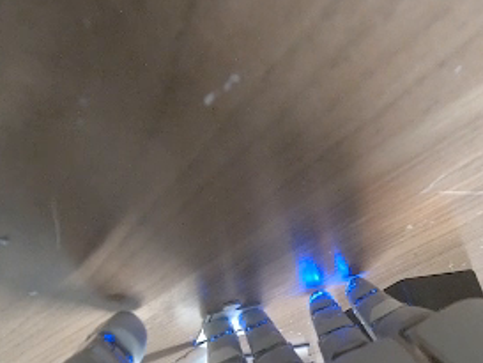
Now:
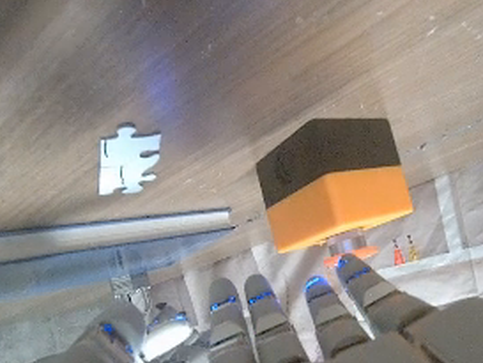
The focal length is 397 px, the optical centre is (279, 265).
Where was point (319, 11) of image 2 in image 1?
[428, 220]
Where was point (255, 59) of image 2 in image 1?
[366, 253]
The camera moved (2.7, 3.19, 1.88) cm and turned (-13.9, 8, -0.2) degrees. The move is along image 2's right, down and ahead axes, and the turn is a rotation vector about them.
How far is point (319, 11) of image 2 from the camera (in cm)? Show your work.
Same point in image 1: (428, 220)
Lens distortion: small, but non-square pixels can throw off triangulation
Depth by eye ≈ 15.9 cm
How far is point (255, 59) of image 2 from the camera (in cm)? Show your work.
Same point in image 1: (366, 253)
Lens distortion: small, but non-square pixels can throw off triangulation
Depth by eye ≈ 17.9 cm
